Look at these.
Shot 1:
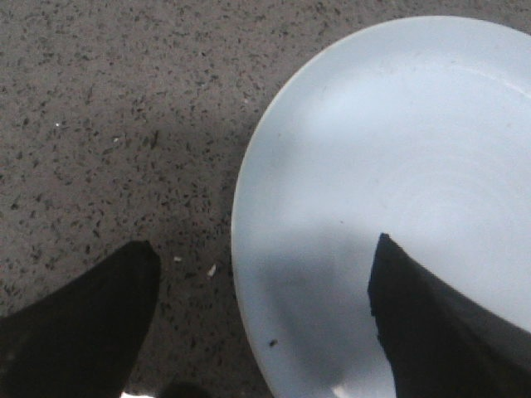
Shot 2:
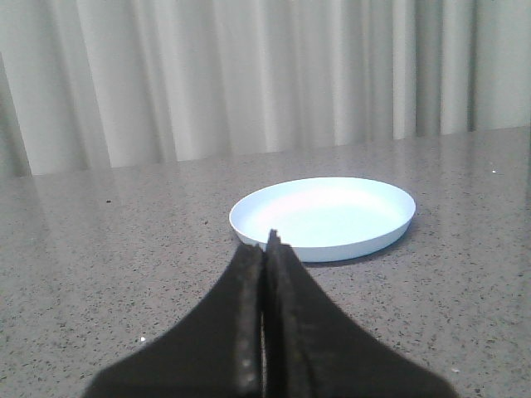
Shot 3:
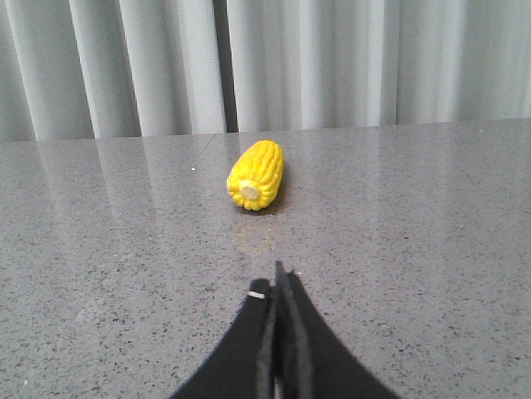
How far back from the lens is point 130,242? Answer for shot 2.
43.1 centimeters
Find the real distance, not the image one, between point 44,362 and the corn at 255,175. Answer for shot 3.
23.5 centimeters
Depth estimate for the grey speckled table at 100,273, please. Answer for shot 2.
37.1 centimeters
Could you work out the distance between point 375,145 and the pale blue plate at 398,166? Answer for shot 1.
1.4 centimeters
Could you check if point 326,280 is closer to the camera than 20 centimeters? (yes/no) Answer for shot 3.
no
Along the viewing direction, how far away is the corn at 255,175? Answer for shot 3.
43.4 centimeters
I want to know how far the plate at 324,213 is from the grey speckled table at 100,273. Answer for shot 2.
23.2 centimeters
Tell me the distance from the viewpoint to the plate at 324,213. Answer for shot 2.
44.5 centimeters
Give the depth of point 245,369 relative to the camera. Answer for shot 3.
7.4 centimeters
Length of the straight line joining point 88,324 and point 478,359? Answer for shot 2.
25.7 centimeters
